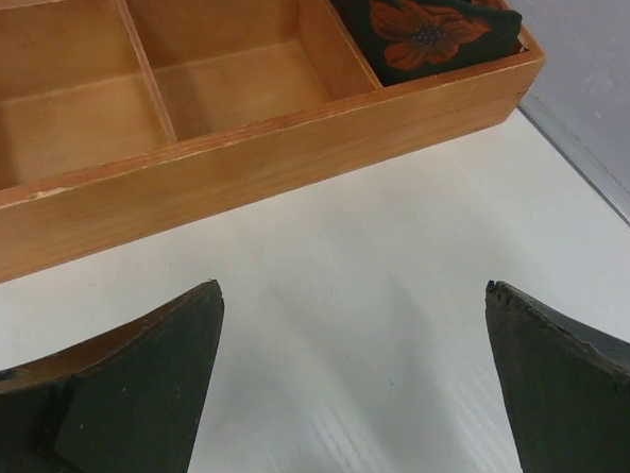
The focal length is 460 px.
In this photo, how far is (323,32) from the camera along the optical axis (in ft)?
0.723

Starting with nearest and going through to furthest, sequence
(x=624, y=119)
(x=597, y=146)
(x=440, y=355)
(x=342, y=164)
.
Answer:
(x=440, y=355) → (x=342, y=164) → (x=624, y=119) → (x=597, y=146)

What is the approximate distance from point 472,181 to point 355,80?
81 millimetres

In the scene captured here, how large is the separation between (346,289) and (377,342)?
1.05 inches

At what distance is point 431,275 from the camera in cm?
20.8

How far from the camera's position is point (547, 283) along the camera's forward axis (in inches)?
8.31

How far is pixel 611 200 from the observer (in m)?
0.236

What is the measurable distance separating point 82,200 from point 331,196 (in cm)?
10.5

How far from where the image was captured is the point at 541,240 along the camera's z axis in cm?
22.1

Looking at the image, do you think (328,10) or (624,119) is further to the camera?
(624,119)

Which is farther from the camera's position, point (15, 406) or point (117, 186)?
point (117, 186)

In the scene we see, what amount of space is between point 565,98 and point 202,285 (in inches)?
10.84

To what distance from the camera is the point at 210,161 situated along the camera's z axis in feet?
0.579

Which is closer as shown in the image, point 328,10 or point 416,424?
point 416,424

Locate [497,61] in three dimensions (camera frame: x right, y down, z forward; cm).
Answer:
(8.2, -7.9, 19.9)

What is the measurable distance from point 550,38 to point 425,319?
0.212 metres

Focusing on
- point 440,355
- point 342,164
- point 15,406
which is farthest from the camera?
point 342,164

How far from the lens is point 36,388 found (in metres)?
0.069

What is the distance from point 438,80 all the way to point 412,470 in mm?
159

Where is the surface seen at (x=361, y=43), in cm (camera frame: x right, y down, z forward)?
(2.0, -8.3, 19.6)

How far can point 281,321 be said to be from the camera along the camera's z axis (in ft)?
0.637

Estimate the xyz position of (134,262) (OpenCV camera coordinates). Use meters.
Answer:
(-0.075, 0.011, 0.200)

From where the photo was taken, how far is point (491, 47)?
0.605 ft
